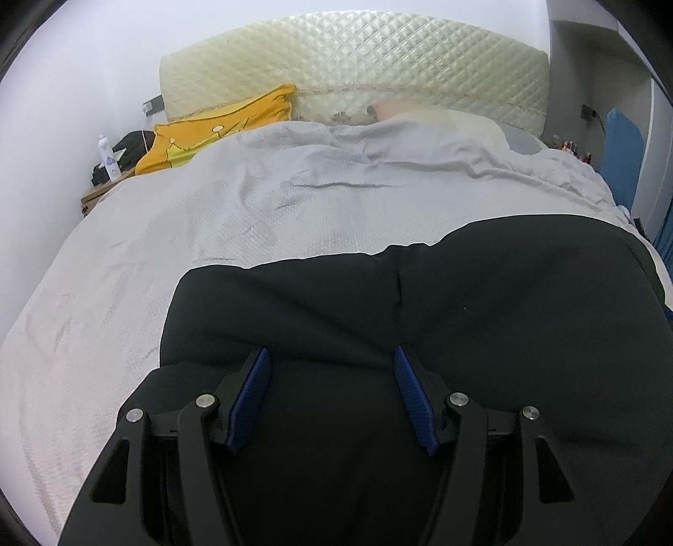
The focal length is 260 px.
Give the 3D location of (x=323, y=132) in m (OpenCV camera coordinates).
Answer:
(-0.020, -0.310, 0.467)

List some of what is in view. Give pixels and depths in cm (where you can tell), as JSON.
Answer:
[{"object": "bottle", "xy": [107, 156]}, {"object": "yellow pillow", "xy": [210, 126], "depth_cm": 73.6}, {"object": "quilted cream headboard", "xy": [358, 63], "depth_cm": 70.7}, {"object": "large black garment", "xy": [421, 303], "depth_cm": 13.2}, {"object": "grey bedcover", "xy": [210, 219], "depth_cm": 38.9}]

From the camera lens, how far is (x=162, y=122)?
89.6 cm

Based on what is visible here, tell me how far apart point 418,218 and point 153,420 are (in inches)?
15.83

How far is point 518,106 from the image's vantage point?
704 millimetres

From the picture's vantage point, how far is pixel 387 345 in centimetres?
12.7

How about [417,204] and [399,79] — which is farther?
[399,79]

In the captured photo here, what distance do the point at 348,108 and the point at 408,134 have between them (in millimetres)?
489

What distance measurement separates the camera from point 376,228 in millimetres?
368

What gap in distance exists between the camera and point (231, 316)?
129mm

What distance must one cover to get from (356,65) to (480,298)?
101.0 centimetres

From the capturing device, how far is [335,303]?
13.6 cm

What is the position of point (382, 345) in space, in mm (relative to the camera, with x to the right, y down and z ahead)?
(25, 31, 128)

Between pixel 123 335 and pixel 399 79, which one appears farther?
pixel 399 79

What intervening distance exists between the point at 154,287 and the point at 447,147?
62.4 centimetres

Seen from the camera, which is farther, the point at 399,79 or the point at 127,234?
the point at 399,79

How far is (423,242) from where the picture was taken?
0.34 m

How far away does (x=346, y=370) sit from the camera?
12.6 cm
